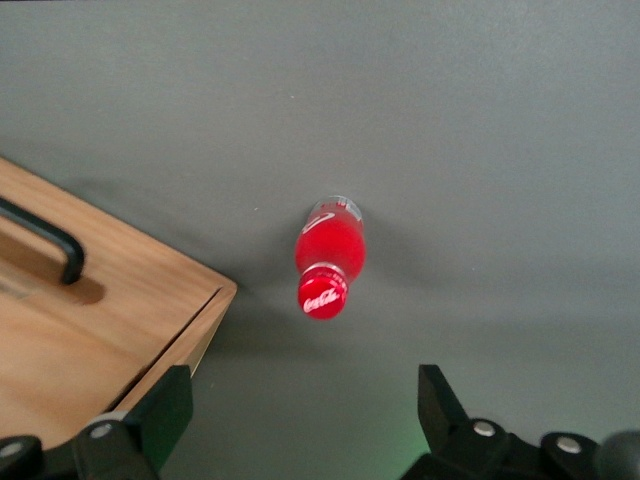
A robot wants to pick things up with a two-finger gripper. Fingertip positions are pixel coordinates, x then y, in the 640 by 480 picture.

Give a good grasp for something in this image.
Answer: [[285, 272], [364, 281]]

